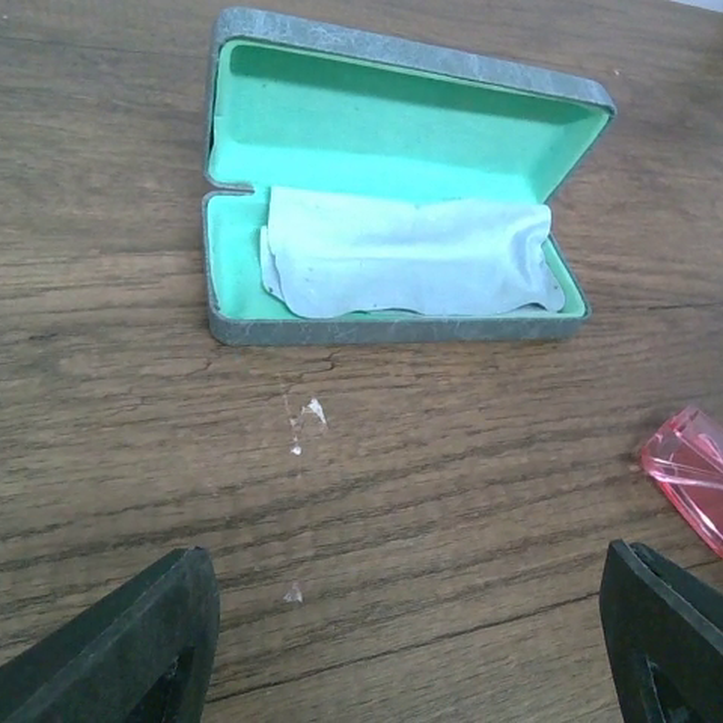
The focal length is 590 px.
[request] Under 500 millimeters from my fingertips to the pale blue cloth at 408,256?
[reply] Yes
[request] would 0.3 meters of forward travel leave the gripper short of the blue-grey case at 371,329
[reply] No
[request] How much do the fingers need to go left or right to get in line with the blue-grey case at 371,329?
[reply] Left 1.4 centimeters
